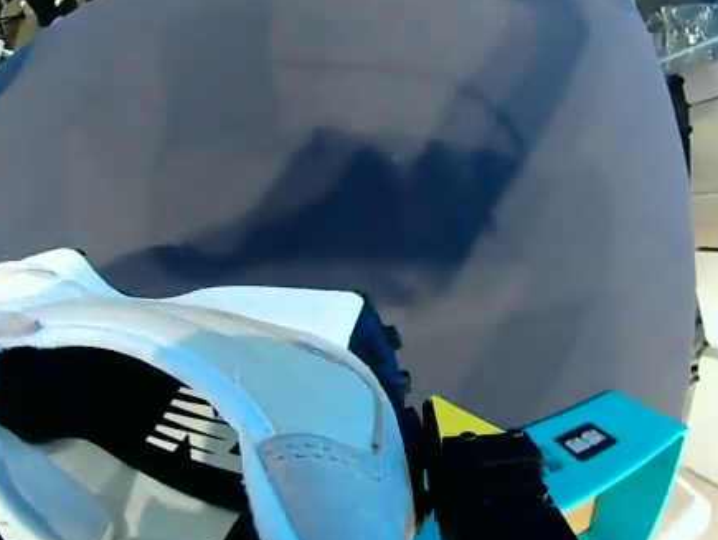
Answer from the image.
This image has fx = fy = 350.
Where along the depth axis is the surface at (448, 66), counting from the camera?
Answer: 311 mm
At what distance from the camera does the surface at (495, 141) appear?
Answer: 322 mm
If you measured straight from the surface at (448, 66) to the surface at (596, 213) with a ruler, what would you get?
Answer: 242 mm
